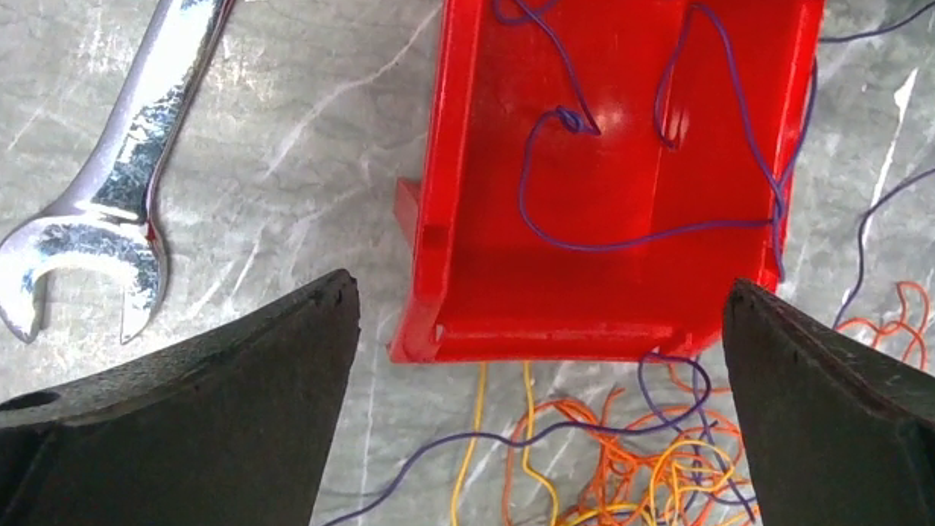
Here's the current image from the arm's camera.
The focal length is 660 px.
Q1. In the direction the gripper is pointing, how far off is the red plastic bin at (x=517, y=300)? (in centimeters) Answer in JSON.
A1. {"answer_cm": 5.0}

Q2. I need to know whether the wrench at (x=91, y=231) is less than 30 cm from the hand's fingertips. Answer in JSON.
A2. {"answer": true}

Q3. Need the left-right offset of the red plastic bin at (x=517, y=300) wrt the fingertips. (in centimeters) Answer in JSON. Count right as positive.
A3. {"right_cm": -1.3}

